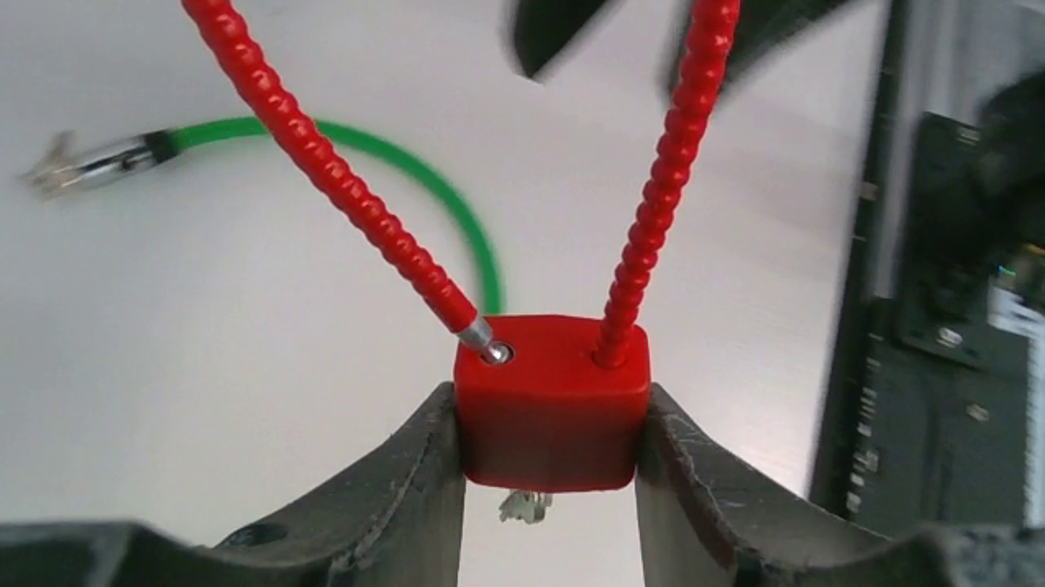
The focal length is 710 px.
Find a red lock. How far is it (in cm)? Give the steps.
Position in the image: (553, 410)
Edges: (458, 404), (647, 404)
Span in pixels = 647 - 458 = 189 px
Physical span ≈ 3.2 cm
Depth = focal length * physical span / span in pixels = 710 * 3.2 / 189 = 12.0 cm
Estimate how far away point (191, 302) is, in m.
0.428
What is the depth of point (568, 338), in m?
0.123
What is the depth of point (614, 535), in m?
0.418
